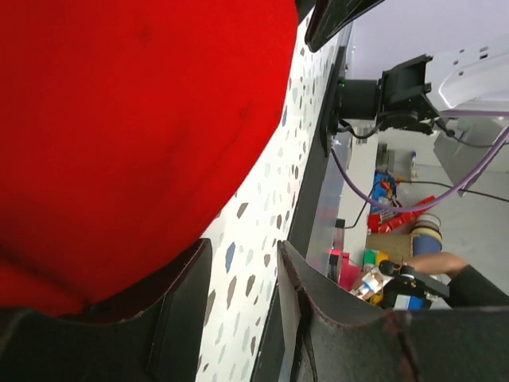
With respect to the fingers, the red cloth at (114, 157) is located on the left.
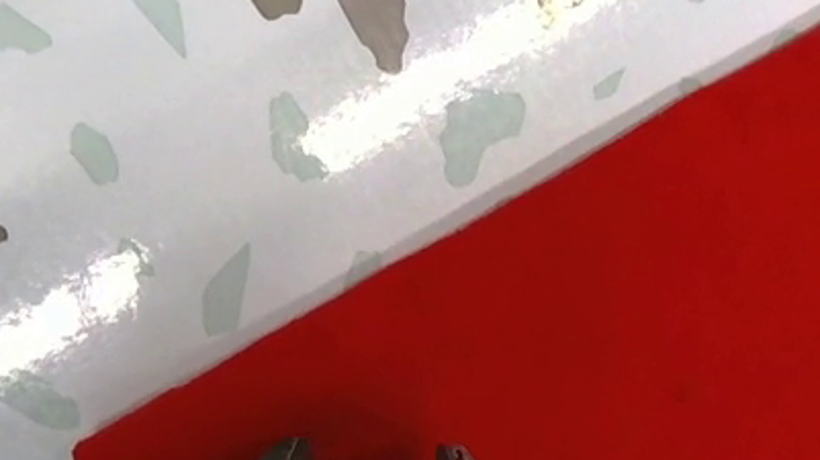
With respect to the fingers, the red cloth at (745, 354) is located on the right.
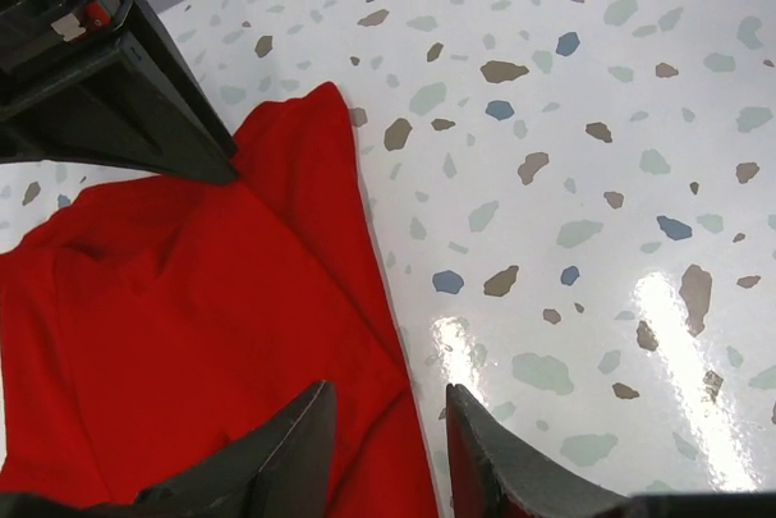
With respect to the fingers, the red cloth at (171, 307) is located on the left.
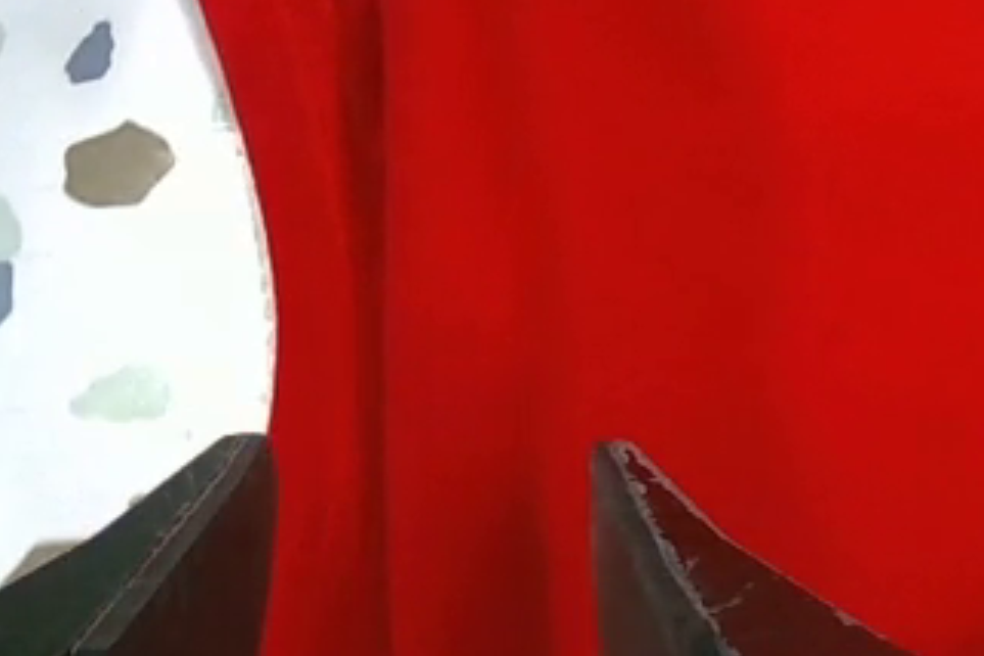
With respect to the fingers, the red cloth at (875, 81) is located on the right.
